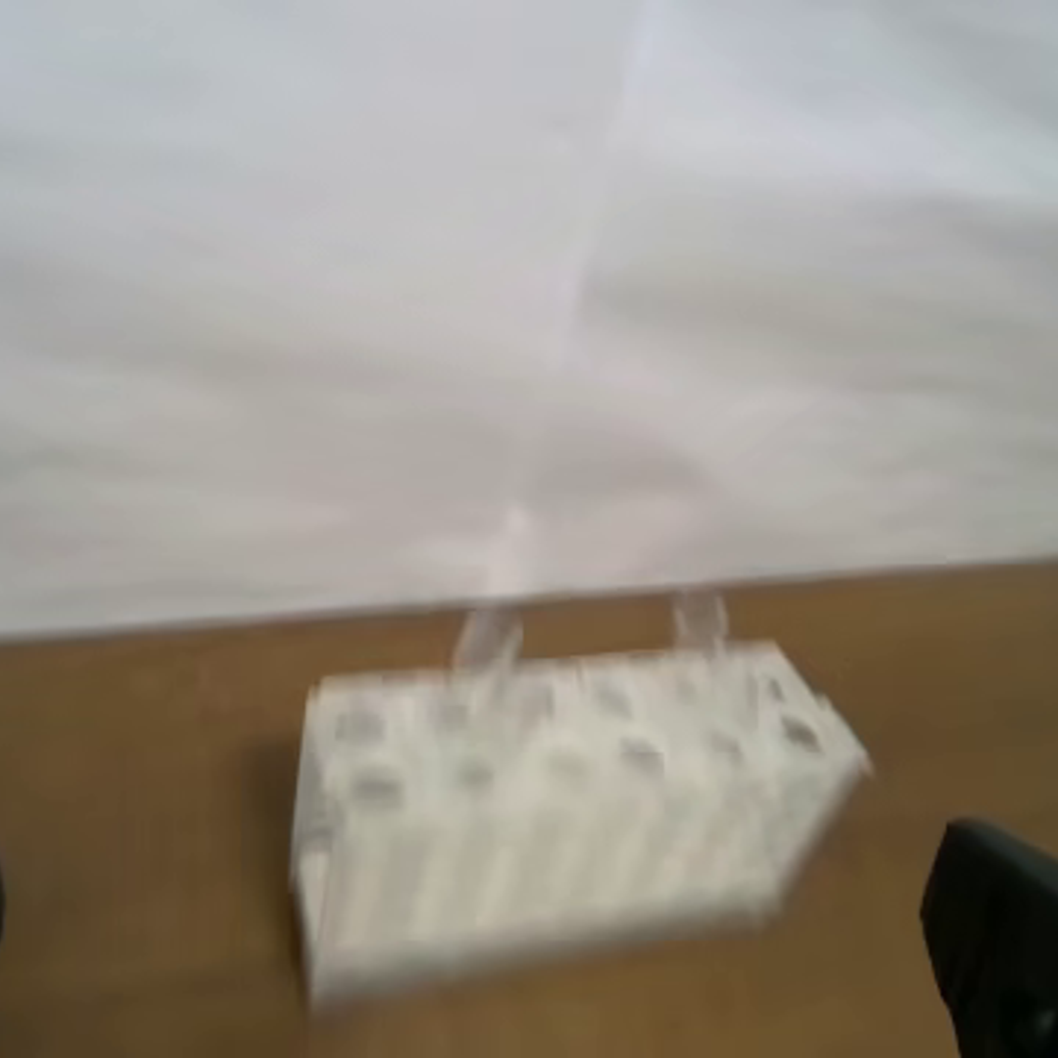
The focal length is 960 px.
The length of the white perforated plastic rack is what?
About 19.2 centimeters
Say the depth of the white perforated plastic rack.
About 30.4 centimeters
